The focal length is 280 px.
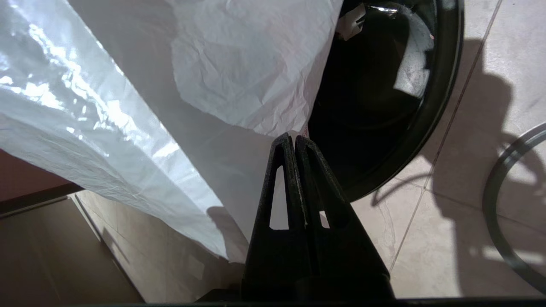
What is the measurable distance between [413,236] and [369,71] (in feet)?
0.898

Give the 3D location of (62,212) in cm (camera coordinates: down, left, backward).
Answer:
(25.6, 93.4, -120.5)

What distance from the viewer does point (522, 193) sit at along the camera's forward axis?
13.90 inches

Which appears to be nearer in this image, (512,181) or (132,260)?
(512,181)

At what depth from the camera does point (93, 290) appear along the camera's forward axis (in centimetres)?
106.0

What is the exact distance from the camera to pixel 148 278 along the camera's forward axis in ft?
3.330

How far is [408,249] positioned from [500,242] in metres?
0.125

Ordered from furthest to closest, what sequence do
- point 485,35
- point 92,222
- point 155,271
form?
point 92,222, point 155,271, point 485,35

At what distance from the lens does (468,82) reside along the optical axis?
1.174 feet

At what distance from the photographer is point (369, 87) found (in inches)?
14.91

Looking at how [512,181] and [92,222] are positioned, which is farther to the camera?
[92,222]

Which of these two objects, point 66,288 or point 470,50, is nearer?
point 470,50

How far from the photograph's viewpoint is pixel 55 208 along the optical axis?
3.970 ft

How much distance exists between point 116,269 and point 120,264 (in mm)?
35

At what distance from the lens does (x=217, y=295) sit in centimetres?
67.6

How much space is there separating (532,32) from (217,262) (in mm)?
777

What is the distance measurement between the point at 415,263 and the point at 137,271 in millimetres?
1009

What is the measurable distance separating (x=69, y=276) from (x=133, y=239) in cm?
31.1

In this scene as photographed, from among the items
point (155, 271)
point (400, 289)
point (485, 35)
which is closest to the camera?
point (485, 35)

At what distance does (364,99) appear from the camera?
38.5 centimetres

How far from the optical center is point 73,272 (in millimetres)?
1070

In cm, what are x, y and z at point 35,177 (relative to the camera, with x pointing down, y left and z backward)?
(4.3, 45.7, -52.2)

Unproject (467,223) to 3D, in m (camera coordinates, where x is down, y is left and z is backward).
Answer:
(0.101, -0.282, -0.397)
